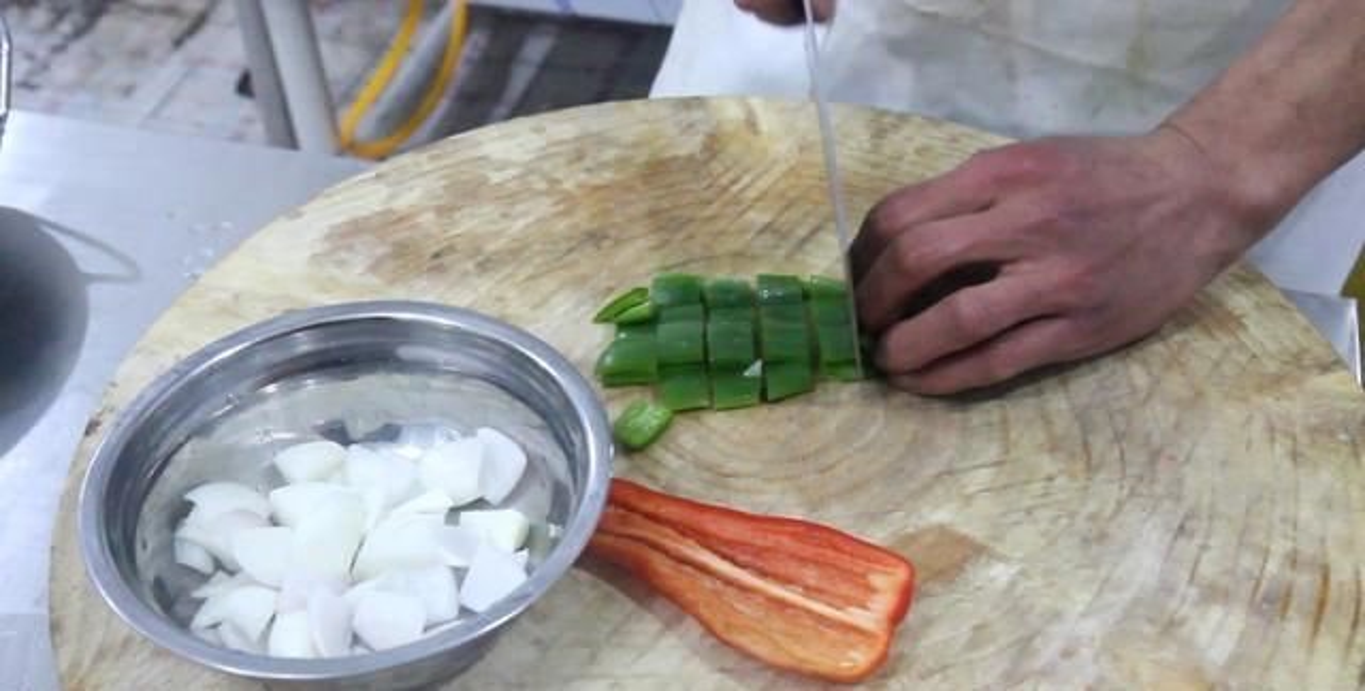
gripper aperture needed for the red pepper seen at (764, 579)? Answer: 4.3 cm
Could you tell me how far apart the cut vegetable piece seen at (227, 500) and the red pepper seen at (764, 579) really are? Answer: 17.2 cm
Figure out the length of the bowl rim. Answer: 16.0 cm
